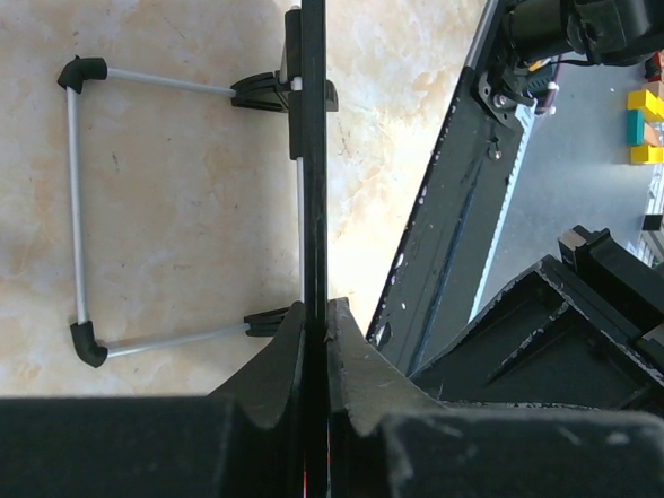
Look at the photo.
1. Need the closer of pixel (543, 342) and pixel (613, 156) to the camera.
pixel (543, 342)
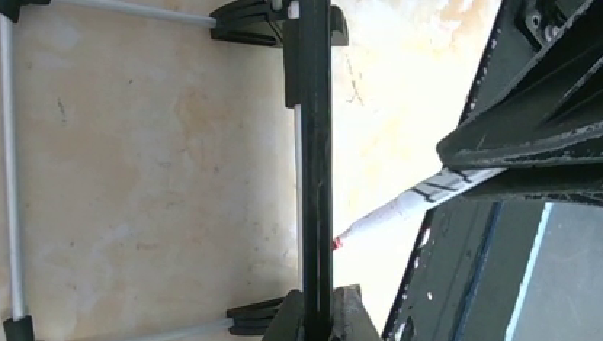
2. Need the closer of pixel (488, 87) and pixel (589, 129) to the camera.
pixel (589, 129)
